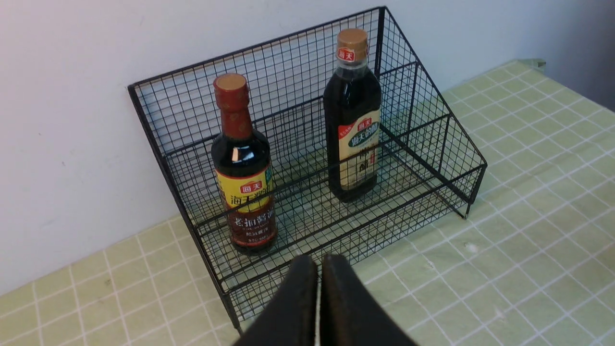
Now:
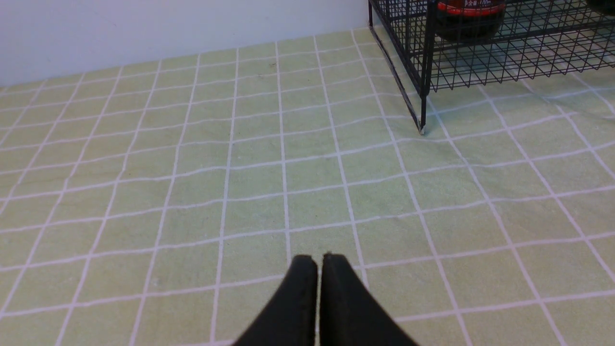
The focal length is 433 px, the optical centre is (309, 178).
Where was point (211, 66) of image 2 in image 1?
[49, 296]
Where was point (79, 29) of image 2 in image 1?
out of view
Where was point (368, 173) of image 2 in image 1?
out of view
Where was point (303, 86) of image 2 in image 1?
[141, 306]
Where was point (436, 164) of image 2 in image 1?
out of view
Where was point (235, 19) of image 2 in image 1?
[60, 247]
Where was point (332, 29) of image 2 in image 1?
[152, 222]
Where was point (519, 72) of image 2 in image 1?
hidden
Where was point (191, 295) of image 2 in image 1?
out of view
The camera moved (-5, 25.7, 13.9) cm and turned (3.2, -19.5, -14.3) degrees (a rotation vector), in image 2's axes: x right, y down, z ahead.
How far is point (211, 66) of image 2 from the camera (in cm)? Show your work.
Same point in image 1: (49, 296)
Lens distortion: small
Without the rotation = (49, 296) rotated by (-3.2, 19.5, 14.3) degrees = (198, 262)
Disparity in y = 262 - 66 = 196 px
Pixels from centre = 262 - 178 = 84 px
Depth = (focal length · move down - pixels from centre · move ahead) / disparity = (433 · 25.7 - 84 · 13.9) / 196 = (11128.1 - 1167.6) / 196 = 9960.5 / 196 = 50.8 cm
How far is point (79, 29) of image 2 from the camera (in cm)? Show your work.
Same point in image 1: out of view, so can't triangulate
Depth by eye ≈ 50.1 cm
